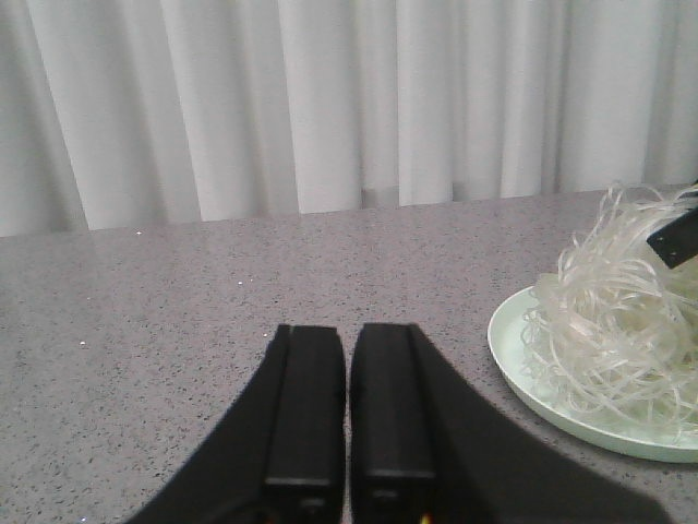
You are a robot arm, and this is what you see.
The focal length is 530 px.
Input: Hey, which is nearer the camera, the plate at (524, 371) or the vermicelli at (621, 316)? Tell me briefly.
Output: Looks like the vermicelli.
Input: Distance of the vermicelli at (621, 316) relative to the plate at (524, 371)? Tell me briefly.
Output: Roughly 8.1cm.
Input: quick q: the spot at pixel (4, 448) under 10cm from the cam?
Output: no
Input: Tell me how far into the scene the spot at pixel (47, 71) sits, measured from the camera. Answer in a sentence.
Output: The depth is 64.7cm.
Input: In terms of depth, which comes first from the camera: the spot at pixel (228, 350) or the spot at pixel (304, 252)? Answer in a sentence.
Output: The nearer one is the spot at pixel (228, 350).
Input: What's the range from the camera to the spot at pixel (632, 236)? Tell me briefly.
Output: 33.4cm or so.
